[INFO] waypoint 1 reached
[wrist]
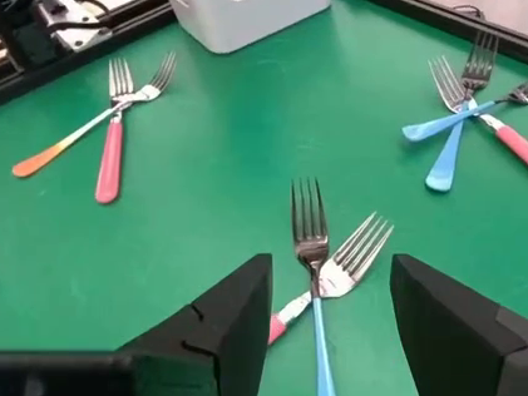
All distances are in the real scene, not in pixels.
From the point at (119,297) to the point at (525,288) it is 11 inches.
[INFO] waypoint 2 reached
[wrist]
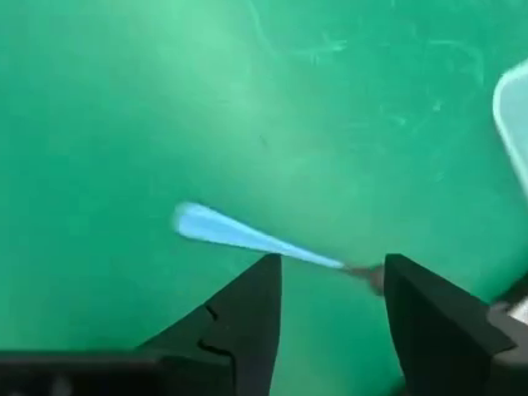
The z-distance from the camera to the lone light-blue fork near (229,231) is 9 inches.
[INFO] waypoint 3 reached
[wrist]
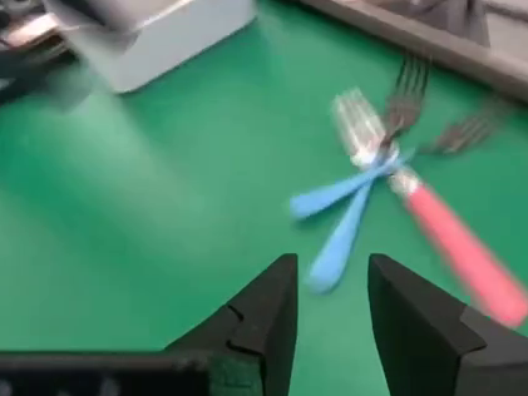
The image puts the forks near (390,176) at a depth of 11 inches.
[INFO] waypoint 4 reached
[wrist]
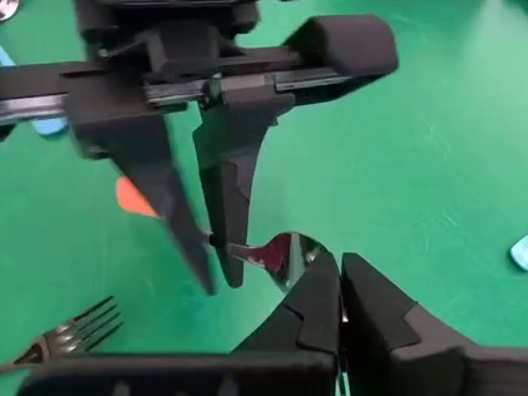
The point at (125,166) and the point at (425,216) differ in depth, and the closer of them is the point at (125,166).
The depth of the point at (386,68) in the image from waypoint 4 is 7 inches.
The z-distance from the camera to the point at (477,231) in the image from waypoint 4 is 11 inches.
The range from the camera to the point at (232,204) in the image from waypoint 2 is 9 inches.
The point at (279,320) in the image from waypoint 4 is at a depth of 3 inches.
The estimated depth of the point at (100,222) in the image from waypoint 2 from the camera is 8 inches.
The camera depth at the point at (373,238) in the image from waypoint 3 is 10 inches.
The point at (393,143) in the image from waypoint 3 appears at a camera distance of 12 inches.
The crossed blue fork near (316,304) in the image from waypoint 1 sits 11 inches from the camera.
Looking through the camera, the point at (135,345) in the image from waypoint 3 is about 10 inches away.
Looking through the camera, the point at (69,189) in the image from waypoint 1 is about 15 inches away.
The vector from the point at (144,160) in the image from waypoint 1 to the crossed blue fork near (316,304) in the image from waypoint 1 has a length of 9 inches.
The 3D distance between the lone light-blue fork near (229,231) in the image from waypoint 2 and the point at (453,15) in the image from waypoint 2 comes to 7 inches.
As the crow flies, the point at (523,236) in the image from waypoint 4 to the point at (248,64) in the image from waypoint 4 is 10 inches.
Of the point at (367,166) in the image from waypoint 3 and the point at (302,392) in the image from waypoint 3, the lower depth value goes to the point at (302,392) in the image from waypoint 3.
